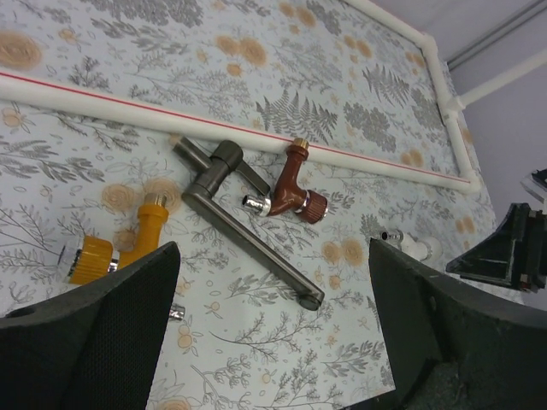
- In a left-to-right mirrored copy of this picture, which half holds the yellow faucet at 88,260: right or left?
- right
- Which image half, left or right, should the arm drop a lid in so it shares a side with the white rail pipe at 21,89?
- left
